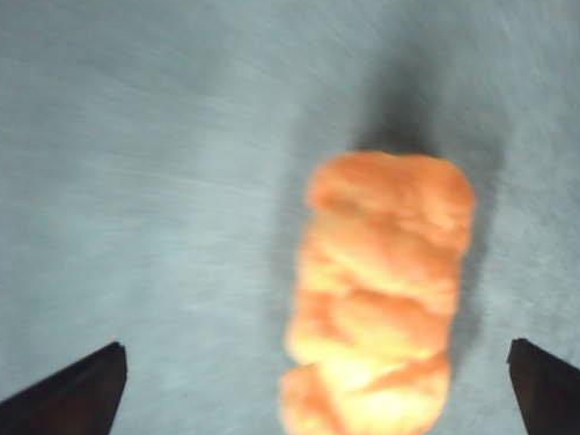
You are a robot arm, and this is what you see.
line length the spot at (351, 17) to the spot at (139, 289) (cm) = 14.3
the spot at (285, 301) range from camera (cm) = 21.3
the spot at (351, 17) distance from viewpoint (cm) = 19.7
